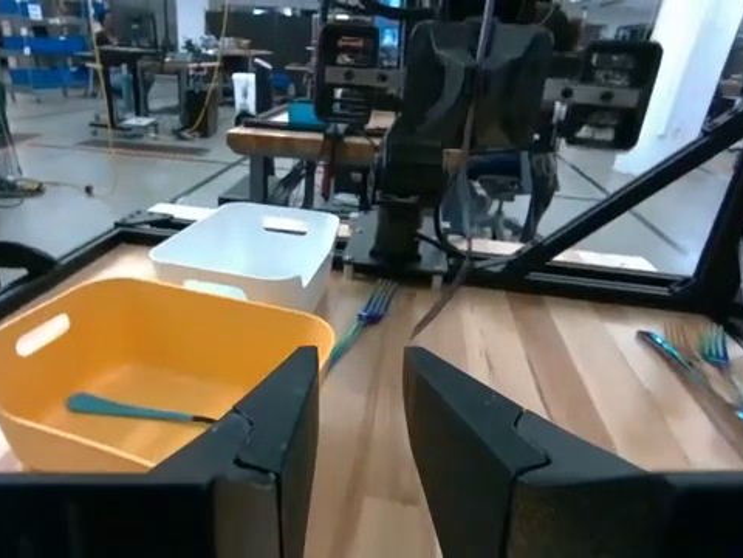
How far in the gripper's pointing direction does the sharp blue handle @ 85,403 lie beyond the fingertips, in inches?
8.6

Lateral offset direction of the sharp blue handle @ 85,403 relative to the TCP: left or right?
left

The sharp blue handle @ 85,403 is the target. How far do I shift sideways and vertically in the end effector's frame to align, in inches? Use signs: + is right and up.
-7.2, -6.0

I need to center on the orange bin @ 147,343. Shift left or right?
left

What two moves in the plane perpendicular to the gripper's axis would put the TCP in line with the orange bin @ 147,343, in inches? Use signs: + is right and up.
-5.9, -5.1

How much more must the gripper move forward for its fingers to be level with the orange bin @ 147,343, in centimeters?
26.8

